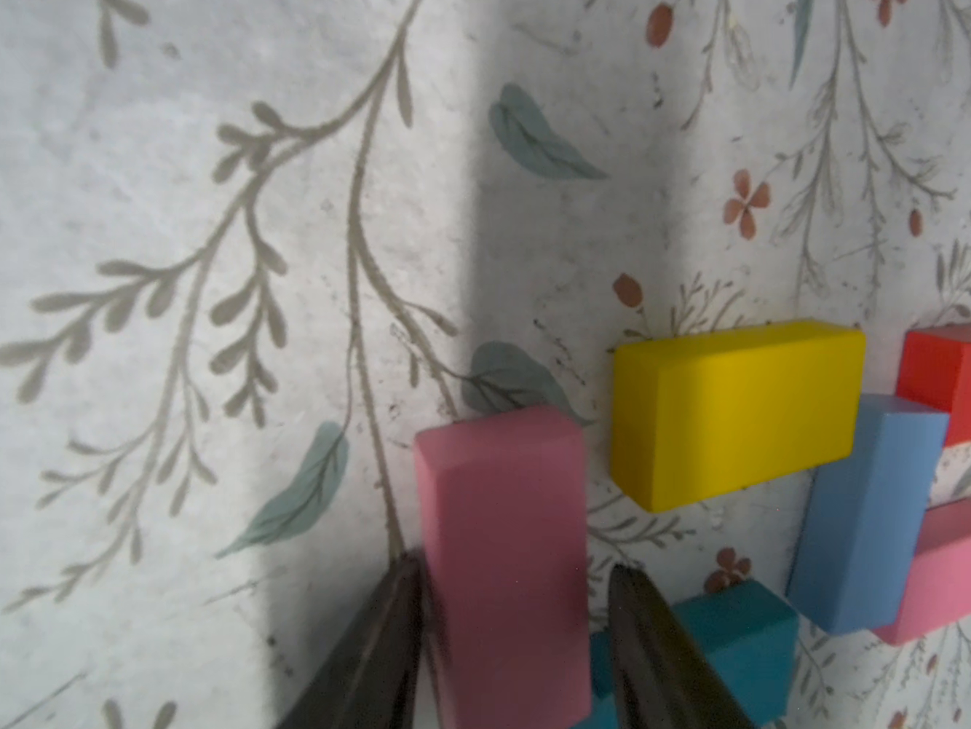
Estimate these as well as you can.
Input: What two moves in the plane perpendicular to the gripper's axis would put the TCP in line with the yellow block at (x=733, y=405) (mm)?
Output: 43 mm right, 27 mm up.
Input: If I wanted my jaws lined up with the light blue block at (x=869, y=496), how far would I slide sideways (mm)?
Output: 90 mm right.
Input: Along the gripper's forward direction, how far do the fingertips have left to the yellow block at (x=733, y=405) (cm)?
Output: 2 cm.
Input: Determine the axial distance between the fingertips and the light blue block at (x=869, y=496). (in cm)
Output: 3 cm.
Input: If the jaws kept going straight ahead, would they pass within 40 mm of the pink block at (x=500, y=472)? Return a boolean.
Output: True
